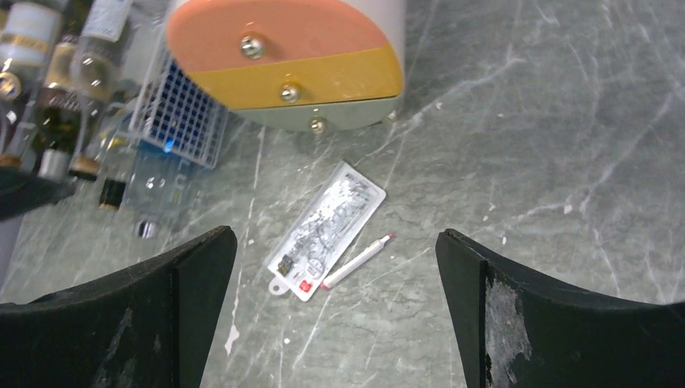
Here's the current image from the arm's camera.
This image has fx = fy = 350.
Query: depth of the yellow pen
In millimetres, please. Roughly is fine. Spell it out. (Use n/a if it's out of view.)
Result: n/a
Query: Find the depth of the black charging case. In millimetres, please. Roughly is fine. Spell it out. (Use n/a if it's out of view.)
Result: n/a
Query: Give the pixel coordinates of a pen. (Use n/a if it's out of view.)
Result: (356,259)
